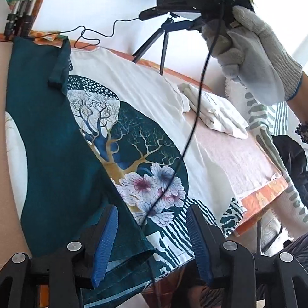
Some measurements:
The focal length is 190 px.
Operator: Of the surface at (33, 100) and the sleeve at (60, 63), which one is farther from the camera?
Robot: The sleeve at (60, 63) is further away.
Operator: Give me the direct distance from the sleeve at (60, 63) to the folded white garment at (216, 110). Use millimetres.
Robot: About 410 millimetres apart.
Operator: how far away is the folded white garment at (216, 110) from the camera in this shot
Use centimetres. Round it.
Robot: Approximately 51 centimetres.
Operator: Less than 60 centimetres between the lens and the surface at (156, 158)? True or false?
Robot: True
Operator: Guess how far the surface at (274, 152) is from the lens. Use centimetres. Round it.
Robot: I'd say 78 centimetres.
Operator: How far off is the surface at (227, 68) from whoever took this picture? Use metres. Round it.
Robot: Roughly 0.23 metres.
